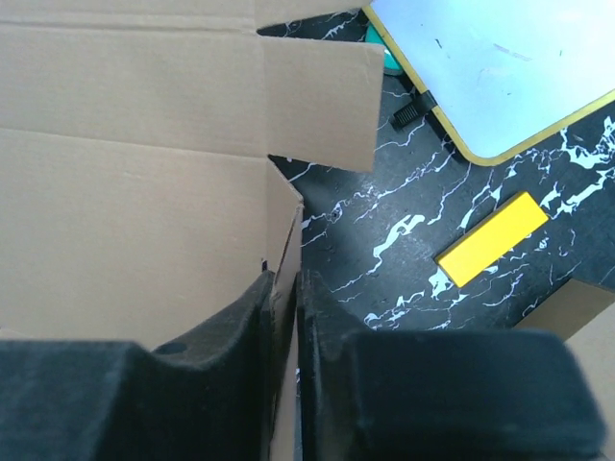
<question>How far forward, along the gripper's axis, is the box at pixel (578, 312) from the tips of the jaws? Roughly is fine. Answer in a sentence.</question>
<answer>Measured along the approach axis, the fingertips are short of the box at pixel (578, 312) by 0.04 meters.</answer>
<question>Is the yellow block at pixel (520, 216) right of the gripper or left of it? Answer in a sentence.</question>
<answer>To grasp the yellow block, the jaws have to slide right.</answer>
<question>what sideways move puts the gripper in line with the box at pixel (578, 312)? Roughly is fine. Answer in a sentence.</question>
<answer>Taken left-right from the claw, the box at pixel (578, 312) is located 0.20 meters to the right.</answer>
